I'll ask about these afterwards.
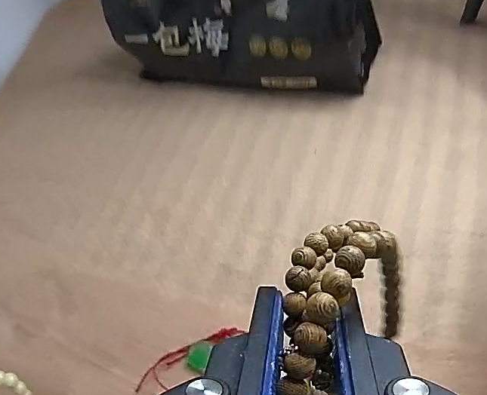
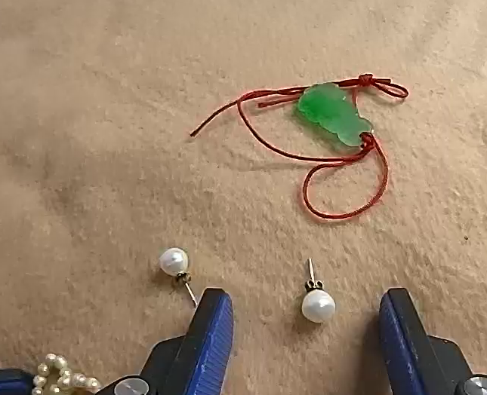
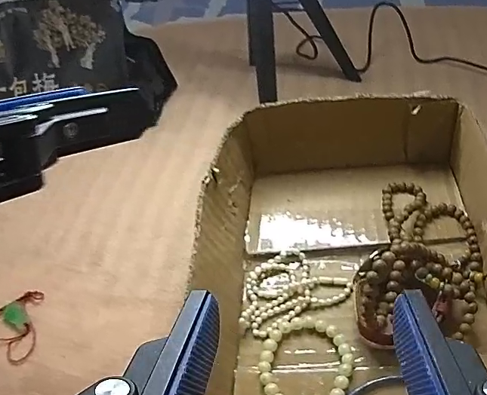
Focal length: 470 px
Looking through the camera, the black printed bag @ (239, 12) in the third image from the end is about 13.3 inches away.
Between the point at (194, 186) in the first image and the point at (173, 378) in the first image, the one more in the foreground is the point at (173, 378) in the first image.
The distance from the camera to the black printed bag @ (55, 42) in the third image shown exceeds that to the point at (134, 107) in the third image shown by 10.2 inches.
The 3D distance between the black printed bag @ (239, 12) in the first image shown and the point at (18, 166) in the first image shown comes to 10.7 inches.
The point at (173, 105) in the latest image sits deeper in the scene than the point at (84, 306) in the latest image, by 5.9 inches.
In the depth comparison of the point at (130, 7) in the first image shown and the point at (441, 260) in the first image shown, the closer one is the point at (441, 260) in the first image shown.
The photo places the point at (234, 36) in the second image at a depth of 7.6 inches.
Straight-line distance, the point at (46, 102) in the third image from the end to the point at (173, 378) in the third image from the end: 14.2 inches.
